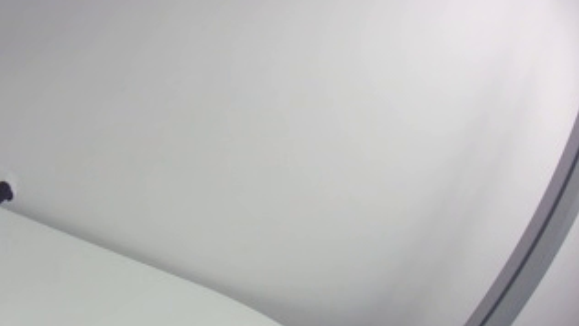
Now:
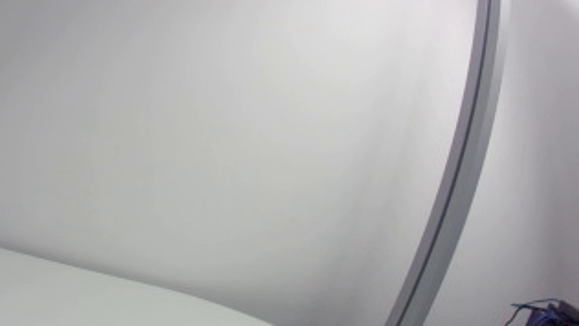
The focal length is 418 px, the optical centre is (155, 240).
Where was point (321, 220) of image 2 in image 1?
[388, 241]
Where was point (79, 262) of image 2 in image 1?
[124, 247]
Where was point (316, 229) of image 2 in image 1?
[380, 249]
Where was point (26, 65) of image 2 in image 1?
[87, 24]
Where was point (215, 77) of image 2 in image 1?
[302, 68]
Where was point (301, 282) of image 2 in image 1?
[353, 300]
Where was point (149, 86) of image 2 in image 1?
[226, 67]
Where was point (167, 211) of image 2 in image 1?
[227, 207]
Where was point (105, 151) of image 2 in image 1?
[167, 132]
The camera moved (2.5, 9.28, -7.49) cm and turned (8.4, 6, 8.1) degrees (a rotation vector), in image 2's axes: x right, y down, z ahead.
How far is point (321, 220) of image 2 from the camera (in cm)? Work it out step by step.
In image 1: (388, 241)
Lens distortion: too large to triangulate
Depth: about 82.8 cm
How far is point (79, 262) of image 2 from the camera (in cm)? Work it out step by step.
In image 1: (124, 247)
Lens distortion: small
Without the rotation = (124, 247) rotated by (-8.4, -6, -8.1) degrees = (85, 317)
Shift in y = 317 - 262 = 55 px
Pixels from centre = 317 - 240 = 77 px
Depth = (focal length * move down - pixels from centre * move ahead) / shift = (418 * 9.28 - 77 * (-7.49)) / 55 = (3879.04 - (-576.73)) / 55 = 4455.77 / 55 = 81.0 cm
